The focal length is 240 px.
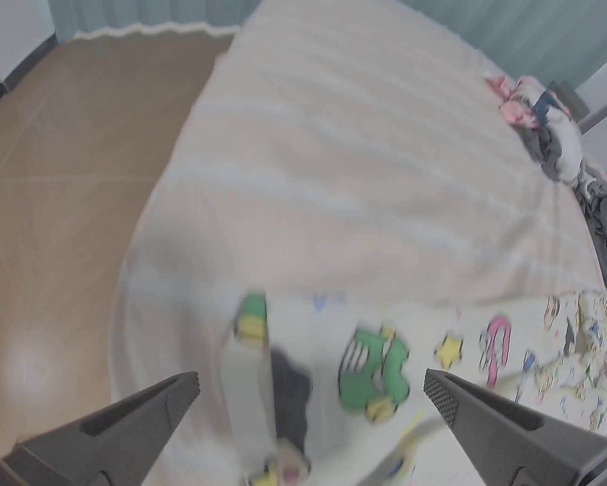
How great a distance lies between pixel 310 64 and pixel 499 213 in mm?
269

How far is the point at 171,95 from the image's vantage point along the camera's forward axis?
0.728 m

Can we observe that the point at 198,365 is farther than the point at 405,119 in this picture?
No

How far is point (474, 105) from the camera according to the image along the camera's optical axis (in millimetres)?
338

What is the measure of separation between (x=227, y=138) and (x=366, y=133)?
0.397 feet

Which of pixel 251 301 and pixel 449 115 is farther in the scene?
pixel 449 115

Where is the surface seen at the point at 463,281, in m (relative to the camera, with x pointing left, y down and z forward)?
(-0.125, 0.029, 0.162)

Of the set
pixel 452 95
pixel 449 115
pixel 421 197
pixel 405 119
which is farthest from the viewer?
pixel 452 95

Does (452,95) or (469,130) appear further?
(452,95)

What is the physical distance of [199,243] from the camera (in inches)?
5.04

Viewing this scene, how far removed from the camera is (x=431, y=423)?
10.7 centimetres

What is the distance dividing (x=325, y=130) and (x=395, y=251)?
0.114m

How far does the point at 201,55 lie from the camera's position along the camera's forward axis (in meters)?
0.870

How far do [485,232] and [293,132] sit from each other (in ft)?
0.661

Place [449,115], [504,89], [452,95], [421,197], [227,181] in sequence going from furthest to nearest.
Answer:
[504,89] > [452,95] > [449,115] > [421,197] > [227,181]

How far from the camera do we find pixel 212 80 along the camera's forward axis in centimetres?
20.6

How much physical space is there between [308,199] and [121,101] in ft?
3.186

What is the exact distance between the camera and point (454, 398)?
2.52 inches

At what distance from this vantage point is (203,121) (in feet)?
0.563

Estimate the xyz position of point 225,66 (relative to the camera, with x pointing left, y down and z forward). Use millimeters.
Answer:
(83, -186, 213)

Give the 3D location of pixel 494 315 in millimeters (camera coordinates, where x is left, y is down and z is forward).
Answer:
(-143, 52, 143)

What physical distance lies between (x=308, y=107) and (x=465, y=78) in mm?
467

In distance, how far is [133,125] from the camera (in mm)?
640
